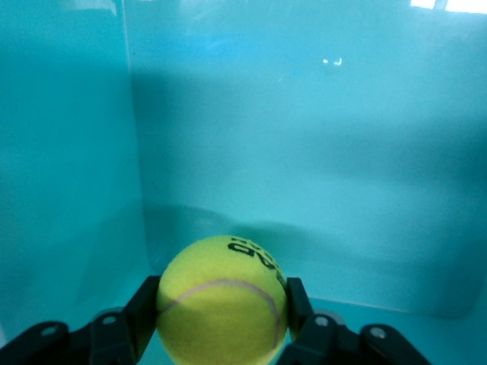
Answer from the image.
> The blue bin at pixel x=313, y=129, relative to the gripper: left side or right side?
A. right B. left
A
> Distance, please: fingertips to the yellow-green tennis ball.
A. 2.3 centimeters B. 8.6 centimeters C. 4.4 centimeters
C
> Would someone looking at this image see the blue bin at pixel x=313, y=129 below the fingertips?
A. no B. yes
A
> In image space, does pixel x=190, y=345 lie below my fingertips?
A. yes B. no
A
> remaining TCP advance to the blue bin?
0.7 centimeters
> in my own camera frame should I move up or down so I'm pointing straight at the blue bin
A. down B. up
B
